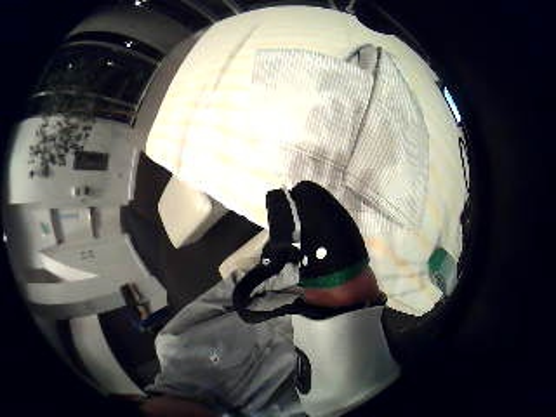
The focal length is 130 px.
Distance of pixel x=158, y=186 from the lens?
61.4 in

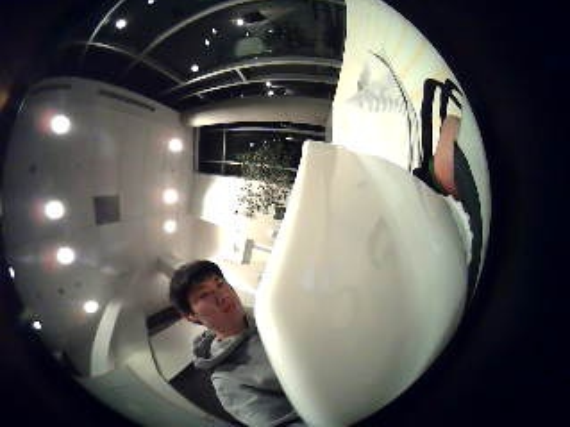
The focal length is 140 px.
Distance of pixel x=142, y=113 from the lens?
62.5 in

